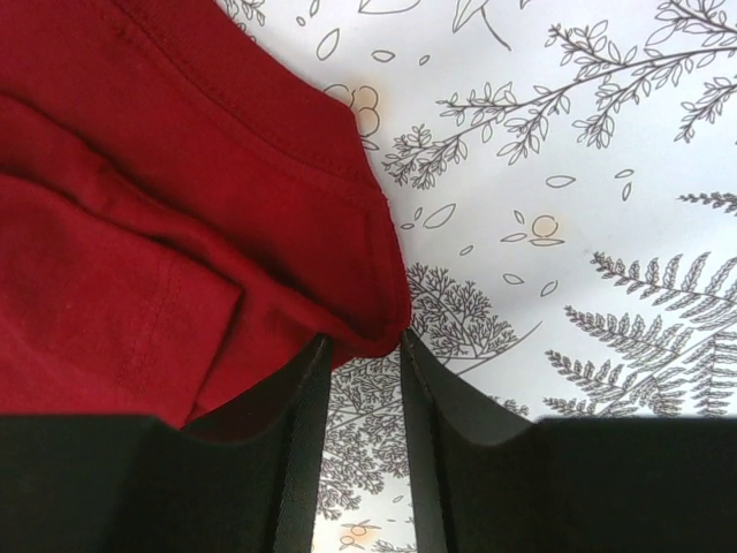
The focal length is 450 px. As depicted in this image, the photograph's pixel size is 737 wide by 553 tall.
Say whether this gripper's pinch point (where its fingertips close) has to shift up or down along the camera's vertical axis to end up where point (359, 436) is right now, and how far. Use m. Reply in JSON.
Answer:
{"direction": "down", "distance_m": 0.042}

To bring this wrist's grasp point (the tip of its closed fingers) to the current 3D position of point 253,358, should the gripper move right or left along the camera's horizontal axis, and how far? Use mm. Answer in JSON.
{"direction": "left", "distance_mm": 41}

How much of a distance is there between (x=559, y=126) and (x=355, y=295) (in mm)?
79

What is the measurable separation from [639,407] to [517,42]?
134mm

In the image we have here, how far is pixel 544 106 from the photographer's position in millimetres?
123

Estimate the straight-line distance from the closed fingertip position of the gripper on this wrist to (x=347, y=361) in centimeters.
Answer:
1.6

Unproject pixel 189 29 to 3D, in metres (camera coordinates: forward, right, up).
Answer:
(0.119, -0.048, 0.067)

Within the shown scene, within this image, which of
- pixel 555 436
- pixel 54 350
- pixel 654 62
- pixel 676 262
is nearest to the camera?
pixel 555 436

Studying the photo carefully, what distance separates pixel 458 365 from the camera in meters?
0.162

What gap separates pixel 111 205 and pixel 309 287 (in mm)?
67

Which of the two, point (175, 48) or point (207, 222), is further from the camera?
point (207, 222)

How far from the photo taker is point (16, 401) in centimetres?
18.2

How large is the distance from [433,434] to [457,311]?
0.290 feet

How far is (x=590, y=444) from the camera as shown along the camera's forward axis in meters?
0.033

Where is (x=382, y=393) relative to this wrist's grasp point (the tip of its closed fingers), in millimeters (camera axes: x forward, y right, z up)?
(21, 7, -23)

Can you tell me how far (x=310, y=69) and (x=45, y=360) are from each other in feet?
0.465

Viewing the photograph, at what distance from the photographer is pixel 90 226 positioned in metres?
0.145

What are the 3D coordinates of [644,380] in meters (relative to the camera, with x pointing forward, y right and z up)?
(0.160, 0.098, -0.035)

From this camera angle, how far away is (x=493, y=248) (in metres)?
0.142

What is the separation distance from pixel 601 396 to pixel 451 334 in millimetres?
62

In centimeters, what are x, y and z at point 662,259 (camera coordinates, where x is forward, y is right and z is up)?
(14.0, 9.2, 0.7)

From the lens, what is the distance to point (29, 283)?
0.157m

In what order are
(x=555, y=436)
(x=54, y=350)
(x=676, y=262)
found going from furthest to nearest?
(x=54, y=350) > (x=676, y=262) > (x=555, y=436)

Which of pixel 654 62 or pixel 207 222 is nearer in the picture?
pixel 654 62

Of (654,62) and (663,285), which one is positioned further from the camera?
(663,285)

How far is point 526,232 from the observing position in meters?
0.139

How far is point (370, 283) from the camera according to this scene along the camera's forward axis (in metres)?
0.149
